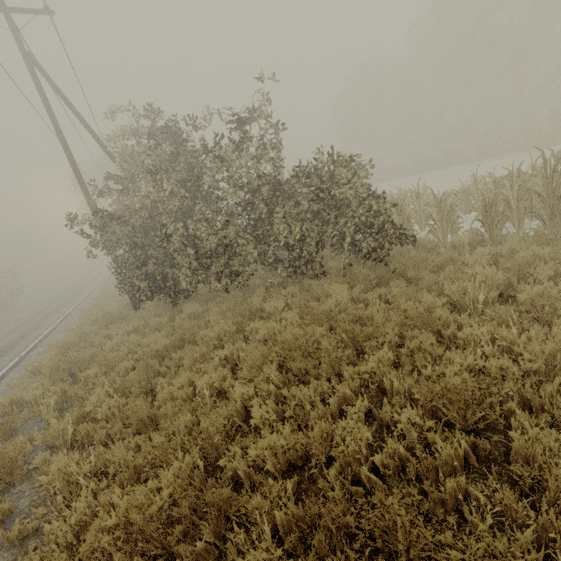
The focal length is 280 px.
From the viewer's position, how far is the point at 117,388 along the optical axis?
21.9ft

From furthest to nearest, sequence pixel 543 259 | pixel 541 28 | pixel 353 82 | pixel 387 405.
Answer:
1. pixel 353 82
2. pixel 541 28
3. pixel 543 259
4. pixel 387 405

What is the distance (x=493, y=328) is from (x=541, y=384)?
832 millimetres

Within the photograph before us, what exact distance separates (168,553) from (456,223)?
9509 mm

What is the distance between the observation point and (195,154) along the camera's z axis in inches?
359

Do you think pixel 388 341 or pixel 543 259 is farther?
pixel 543 259

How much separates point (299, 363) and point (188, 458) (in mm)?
1963

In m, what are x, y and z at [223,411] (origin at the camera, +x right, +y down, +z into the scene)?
(-0.79, 1.82, 3.90)

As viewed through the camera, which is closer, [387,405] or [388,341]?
[387,405]

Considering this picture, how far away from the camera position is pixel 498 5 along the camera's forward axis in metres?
22.0

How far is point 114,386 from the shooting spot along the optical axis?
5.92 meters

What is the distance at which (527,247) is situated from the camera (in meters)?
5.64

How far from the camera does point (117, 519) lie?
9.66 ft

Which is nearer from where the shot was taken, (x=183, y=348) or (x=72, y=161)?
(x=183, y=348)

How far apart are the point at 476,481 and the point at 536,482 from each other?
443 mm

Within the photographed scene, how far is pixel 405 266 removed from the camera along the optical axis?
21.7ft

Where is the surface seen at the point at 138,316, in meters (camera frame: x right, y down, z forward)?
(-5.57, 1.39, 10.97)

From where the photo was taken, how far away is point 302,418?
12.6ft

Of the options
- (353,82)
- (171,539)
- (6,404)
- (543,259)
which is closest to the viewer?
(171,539)

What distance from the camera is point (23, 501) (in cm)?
406

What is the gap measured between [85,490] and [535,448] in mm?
4855
